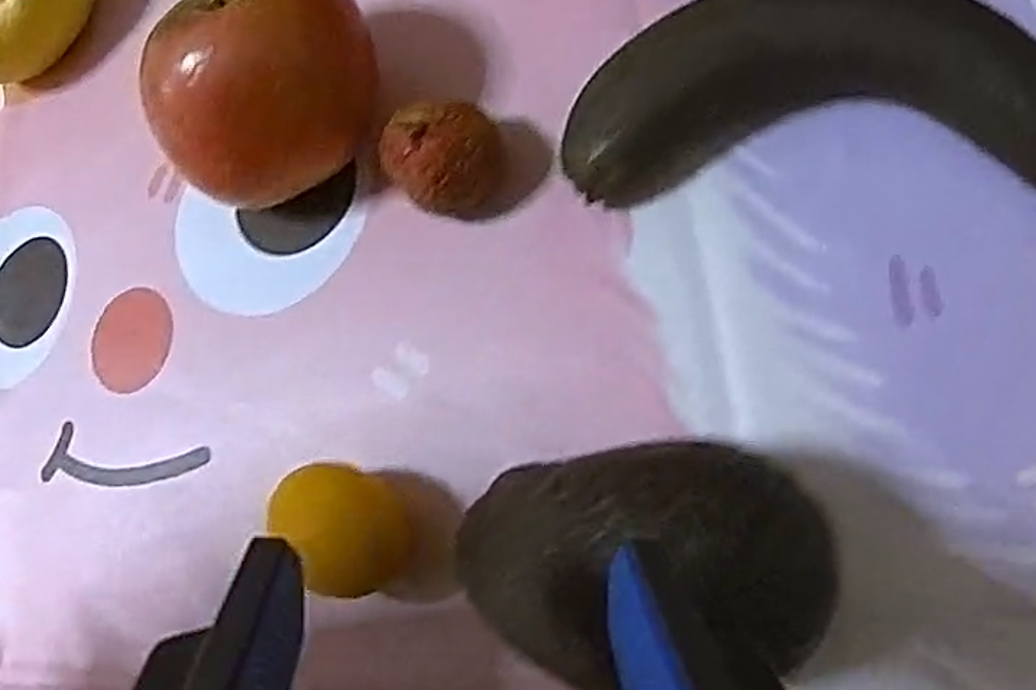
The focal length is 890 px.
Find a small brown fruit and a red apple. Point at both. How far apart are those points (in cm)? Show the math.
Small brown fruit: at (439, 154), depth ≈ 21.3 cm
Red apple: at (262, 68), depth ≈ 20.8 cm
Gap in the image plane ≈ 4.8 cm
Depth gap = 21.3 - 20.8 = 0.5 cm
Distance = sqrt(gap in the image plane^2 + depth gap^2) = sqrt(4.8^2 + 0.5^2) = 4.8 cm
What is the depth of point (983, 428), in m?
0.174
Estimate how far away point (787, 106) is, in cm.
20.9
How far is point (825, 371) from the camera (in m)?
0.190
